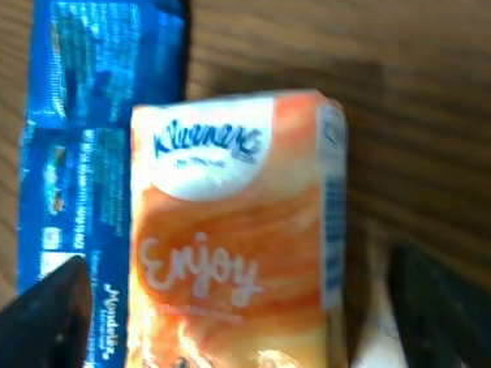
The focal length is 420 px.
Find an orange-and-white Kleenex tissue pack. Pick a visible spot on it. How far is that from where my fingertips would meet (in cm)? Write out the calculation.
Where the fingertips would meet: at (227, 286), depth ≈ 9.5 cm
Orange-and-white Kleenex tissue pack: at (238, 165), depth ≈ 9.5 cm
Forward = object depth − fingertip depth = 9.5 − 9.5 = 0.0 cm
Right of the fingertips ≈ 0.3 cm
Down from the fingertips ≈ -2.7 cm
Distance = √(forward² + right² + down²) = √(0.0² + 0.3² + (-2.7)²) = 2.7 cm
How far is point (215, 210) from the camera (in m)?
0.096
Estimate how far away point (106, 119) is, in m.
0.127
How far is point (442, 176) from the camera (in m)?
0.102
